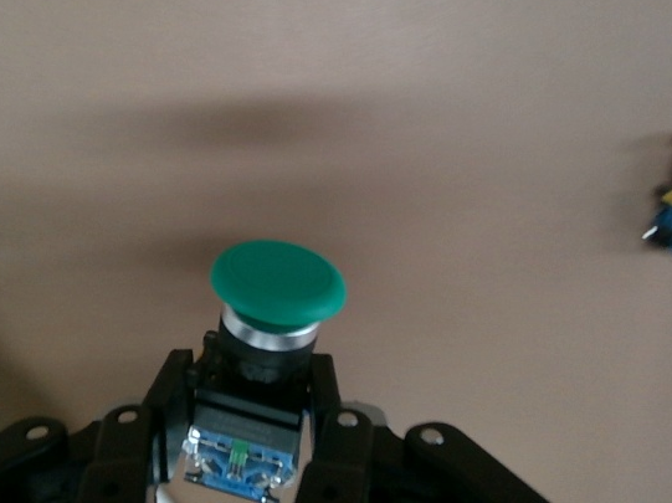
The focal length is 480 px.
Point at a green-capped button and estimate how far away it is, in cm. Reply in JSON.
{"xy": [277, 285], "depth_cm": 13.9}
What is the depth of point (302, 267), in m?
0.149
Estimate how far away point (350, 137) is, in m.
0.308
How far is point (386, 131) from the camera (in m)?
0.306
